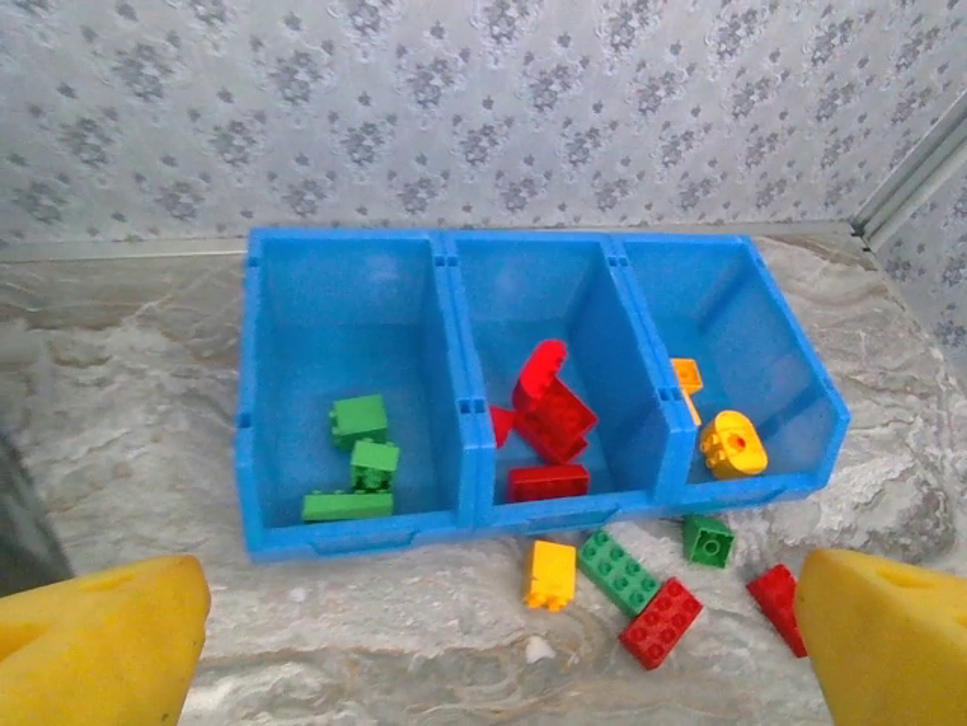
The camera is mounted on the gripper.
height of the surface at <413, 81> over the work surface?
Its height is 16.5 cm.
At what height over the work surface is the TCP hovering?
The drop is 36.7 cm.
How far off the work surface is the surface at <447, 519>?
It's 5.7 cm up.
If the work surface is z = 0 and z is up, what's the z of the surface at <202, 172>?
Its height is 6.9 cm.
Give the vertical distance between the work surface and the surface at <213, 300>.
Its height is 0.0 cm.
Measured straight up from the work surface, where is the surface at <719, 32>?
Its height is 22.7 cm.
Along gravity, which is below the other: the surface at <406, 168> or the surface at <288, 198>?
The surface at <288, 198> is lower.
